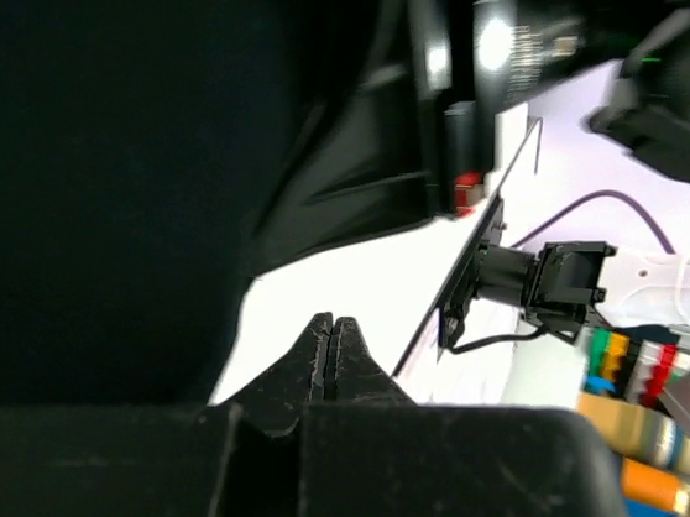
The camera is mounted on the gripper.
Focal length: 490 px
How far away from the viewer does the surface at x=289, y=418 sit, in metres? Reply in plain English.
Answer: Along the camera's viewing axis, the surface at x=289, y=418 is 0.073 m out.
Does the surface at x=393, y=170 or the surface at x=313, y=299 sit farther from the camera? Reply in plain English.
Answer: Of the surface at x=393, y=170 and the surface at x=313, y=299, the more distant from the viewpoint is the surface at x=313, y=299.
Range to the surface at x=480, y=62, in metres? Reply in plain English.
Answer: The picture puts the surface at x=480, y=62 at a depth of 0.164 m.
